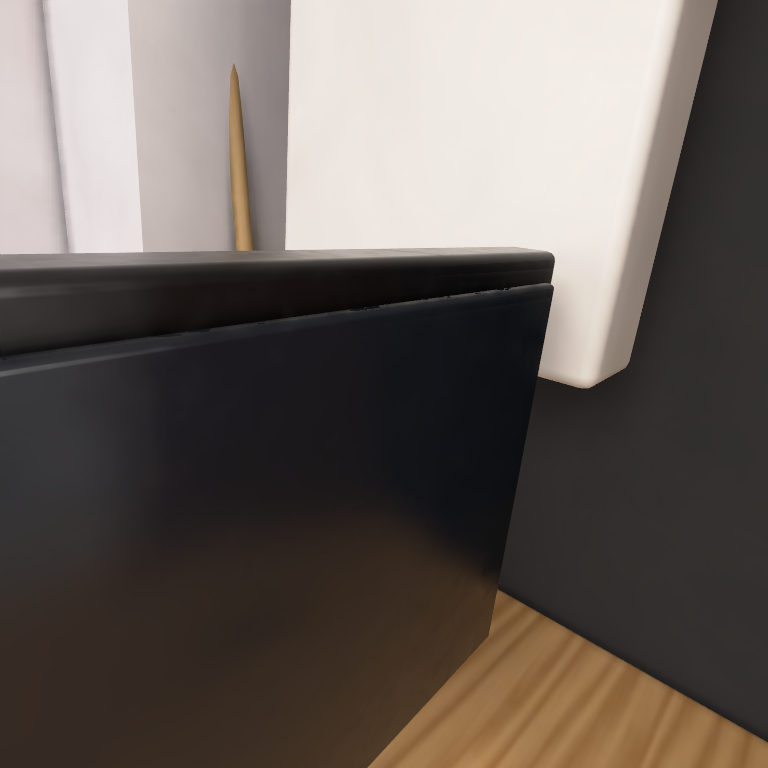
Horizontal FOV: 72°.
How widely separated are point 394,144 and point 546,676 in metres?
0.891

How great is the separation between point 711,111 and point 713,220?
14.4 cm

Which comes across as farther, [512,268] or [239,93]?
[239,93]

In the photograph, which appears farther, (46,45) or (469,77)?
(46,45)

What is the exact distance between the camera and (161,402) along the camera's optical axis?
9.51 inches

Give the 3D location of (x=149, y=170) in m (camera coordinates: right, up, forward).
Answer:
(-0.422, 0.384, 0.958)

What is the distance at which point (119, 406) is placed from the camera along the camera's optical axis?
0.227m

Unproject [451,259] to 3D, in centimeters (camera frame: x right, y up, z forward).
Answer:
(5.3, 9.8, 42.0)

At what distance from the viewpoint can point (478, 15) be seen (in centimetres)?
65.5

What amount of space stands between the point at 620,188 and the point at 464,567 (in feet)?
1.474

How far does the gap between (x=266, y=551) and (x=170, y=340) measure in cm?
14.9

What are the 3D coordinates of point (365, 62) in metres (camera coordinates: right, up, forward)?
(-0.027, 0.469, 0.776)

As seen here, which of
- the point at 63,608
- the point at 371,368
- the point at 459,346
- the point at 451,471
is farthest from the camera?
the point at 451,471

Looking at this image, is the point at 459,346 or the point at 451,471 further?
the point at 451,471

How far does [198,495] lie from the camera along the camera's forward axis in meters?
0.272

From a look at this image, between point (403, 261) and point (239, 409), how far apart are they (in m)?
0.166

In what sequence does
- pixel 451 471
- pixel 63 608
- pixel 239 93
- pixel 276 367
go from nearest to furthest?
pixel 63 608, pixel 276 367, pixel 451 471, pixel 239 93

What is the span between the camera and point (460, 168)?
2.333 feet

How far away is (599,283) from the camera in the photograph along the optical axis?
625mm

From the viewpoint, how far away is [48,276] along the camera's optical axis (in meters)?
0.210

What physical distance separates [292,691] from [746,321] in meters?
0.747

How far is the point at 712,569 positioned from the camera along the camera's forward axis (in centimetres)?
84.0

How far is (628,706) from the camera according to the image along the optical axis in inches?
33.80
